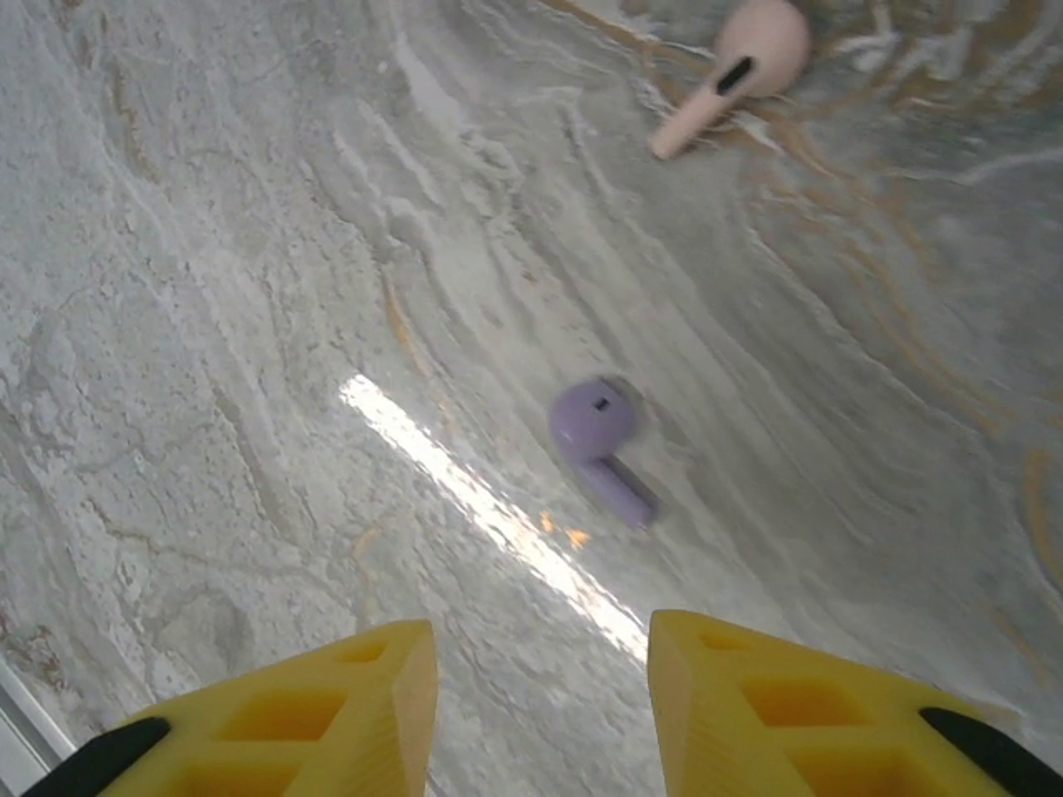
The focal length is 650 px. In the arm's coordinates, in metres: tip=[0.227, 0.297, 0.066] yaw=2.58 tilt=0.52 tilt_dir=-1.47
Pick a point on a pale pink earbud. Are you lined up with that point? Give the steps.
Pale pink earbud: at (731, 75)
Going straight down, the gripper lands at: (616, 551)
Error right in the picture ≈ 0.025 m
Error up in the picture ≈ 0.089 m
Picture right, in the arm's axes = (cos(yaw), sin(yaw)) = (cos(2.58), sin(2.58)) = (-0.846, 0.533)
Picture up, in the arm's axes = (-sin(yaw), cos(yaw)) = (-0.533, -0.846)
Move = error right × picture right + error up × picture up = 0.025 × (-0.846, 0.533) + 0.089 × (-0.533, -0.846) = (-0.069, -0.062) m
Target = tip + move = (0.227, 0.297) + (-0.069, -0.062) = (0.158, 0.235) m
Distance to move = √((-0.069)² + (-0.062)²) = 0.093 m
Lined up (within 0.02 m)? 0.093 ≥ 0.02, so no
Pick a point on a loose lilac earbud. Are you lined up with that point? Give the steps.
Loose lilac earbud: at (595, 440)
Going straight down, the gripper lands at: (616, 551)
Error right in the picture ≈ -0.002 m
Error up in the picture ≈ 0.024 m
Picture right, in the arm's axes = (cos(yaw), sin(yaw)) = (cos(2.58), sin(2.58)) = (-0.846, 0.533)
Picture up, in the arm's axes = (-sin(yaw), cos(yaw)) = (-0.533, -0.846)
Move = error right × picture right + error up × picture up = -0.002 × (-0.846, 0.533) + 0.024 × (-0.533, -0.846) = (-0.011, -0.021) m
Target = tip + move = (0.227, 0.297) + (-0.011, -0.021) = (0.216, 0.276) m
Distance to move = √((-0.011)² + (-0.021)²) = 0.024 m
Lined up (within 0.02 m)? 0.024 ≥ 0.02, so no
